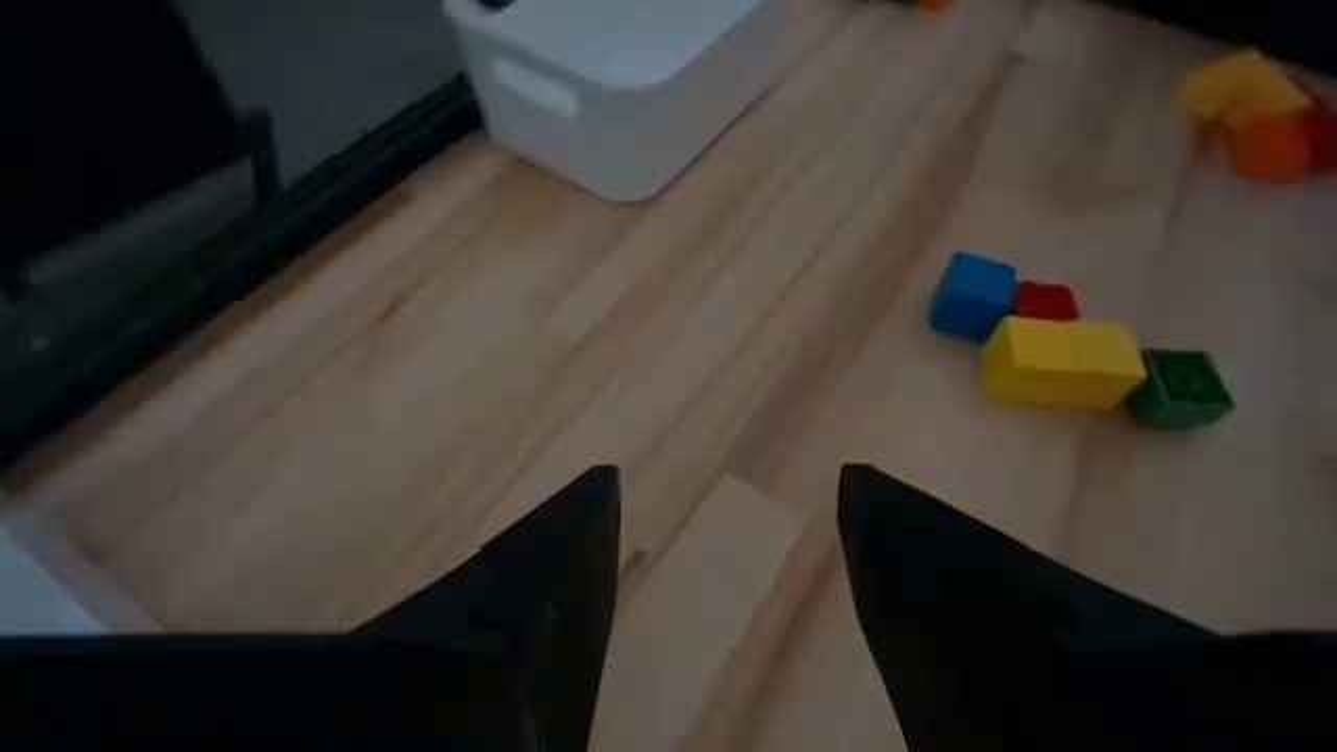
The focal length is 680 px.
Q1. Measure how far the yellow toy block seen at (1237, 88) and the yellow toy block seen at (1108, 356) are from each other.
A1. 298 mm

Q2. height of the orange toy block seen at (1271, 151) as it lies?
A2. 23 mm

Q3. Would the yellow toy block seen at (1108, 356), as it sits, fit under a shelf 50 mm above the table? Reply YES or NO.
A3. YES

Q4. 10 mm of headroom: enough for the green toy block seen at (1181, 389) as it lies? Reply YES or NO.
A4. NO

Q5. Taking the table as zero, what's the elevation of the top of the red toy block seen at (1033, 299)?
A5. 22 mm

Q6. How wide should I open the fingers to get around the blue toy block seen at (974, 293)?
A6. 35 mm

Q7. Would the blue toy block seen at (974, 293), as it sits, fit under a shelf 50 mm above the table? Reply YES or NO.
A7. YES

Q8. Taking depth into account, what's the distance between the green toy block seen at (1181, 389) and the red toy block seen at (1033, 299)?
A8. 76 mm

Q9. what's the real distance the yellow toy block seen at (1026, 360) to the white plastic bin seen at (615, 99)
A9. 230 mm

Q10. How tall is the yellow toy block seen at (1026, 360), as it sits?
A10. 30 mm

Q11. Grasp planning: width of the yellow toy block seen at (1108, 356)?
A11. 30 mm

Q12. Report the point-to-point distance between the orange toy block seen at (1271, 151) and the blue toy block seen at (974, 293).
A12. 273 mm

